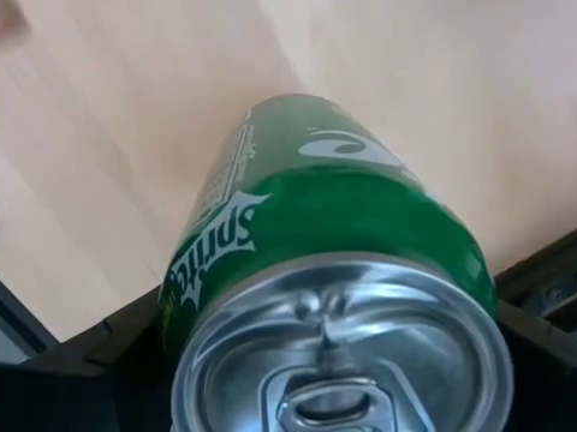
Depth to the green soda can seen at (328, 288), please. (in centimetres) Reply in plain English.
Measured from the camera, the green soda can seen at (328, 288) is 6 cm away.
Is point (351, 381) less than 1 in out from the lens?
nope
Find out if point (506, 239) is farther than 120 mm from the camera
yep
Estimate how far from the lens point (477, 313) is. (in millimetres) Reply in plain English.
Point (477, 313) sits 59 mm from the camera.
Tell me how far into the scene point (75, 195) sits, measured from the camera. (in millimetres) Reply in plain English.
Looking through the camera, point (75, 195) is about 189 mm away.
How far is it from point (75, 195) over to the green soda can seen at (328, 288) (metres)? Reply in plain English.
The actual distance between point (75, 195) and the green soda can seen at (328, 288) is close to 0.17 m.
